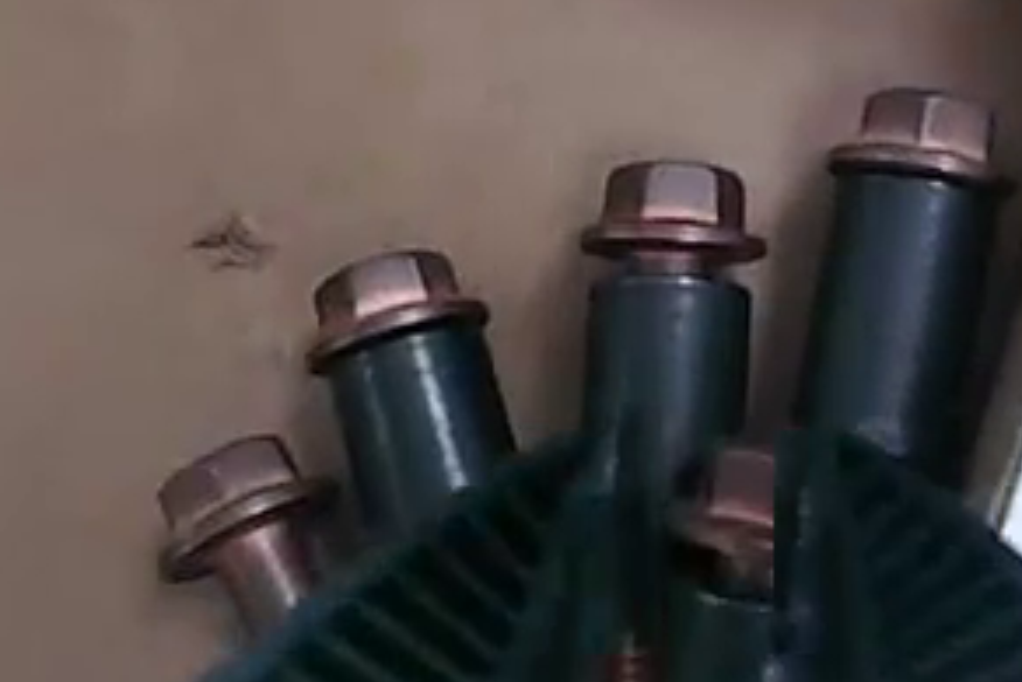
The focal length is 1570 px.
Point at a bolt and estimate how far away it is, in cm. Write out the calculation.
Location: (239, 505)
Edge pixels: (202, 575), (297, 472)
Apparent span = √((297 − 202)² + (575 − 472)²) = 140 px
Physical span ≈ 1.4 cm
Distance from the camera = focal length × physical span ÷ apparent span = 1570 × 1.4 ÷ 140 = 15.7 cm
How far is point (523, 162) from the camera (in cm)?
18.5
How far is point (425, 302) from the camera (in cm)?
16.4
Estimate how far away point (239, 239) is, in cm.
18.8
